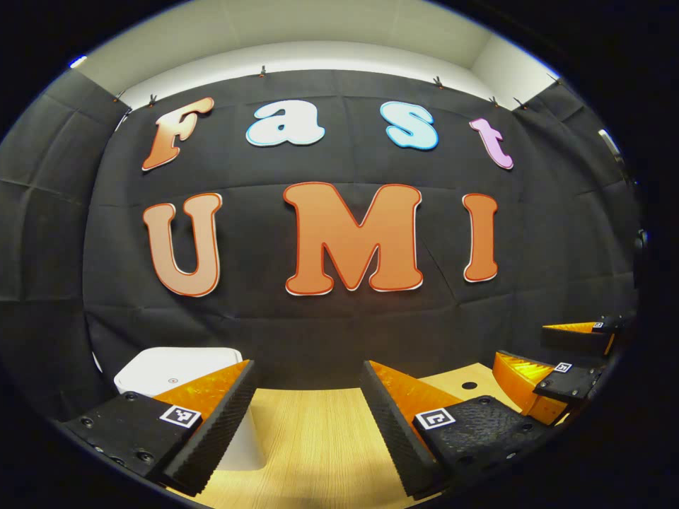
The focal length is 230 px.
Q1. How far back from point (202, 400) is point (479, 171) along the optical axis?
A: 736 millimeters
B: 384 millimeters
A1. B

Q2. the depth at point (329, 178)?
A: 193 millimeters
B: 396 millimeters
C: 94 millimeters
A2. B

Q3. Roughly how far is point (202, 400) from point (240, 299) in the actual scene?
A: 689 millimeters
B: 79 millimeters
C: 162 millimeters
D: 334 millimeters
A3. D

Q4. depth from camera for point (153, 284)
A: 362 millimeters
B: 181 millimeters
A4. A

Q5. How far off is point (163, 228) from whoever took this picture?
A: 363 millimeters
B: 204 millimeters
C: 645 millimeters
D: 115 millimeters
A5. A

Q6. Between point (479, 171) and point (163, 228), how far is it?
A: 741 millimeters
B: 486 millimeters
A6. A

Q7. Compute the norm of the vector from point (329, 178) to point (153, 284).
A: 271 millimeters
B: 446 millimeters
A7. B

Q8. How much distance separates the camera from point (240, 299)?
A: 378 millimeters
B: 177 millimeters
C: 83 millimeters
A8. A

